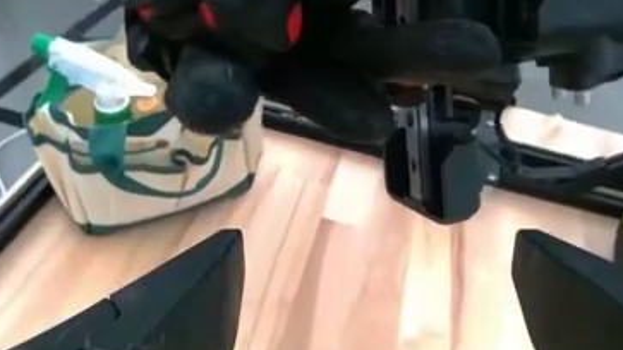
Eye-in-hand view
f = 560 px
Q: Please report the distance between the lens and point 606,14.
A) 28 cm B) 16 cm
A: B
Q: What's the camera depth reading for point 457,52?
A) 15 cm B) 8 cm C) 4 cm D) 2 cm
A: A
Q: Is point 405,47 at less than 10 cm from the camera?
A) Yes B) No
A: B
